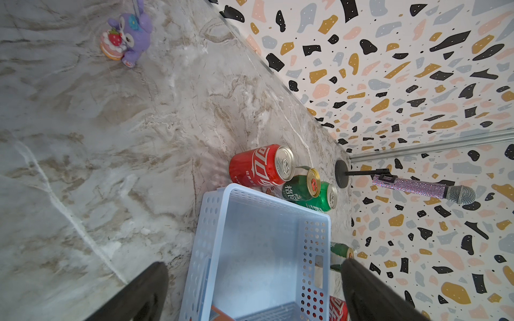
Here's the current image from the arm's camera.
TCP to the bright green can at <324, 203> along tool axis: 25.2 cm.
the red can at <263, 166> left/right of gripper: Right.
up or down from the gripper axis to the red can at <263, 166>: Down.
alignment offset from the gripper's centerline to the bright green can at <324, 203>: 15.2 cm to the right; 15.3 cm down.
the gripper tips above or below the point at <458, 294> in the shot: Above.
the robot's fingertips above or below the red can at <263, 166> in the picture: Below.
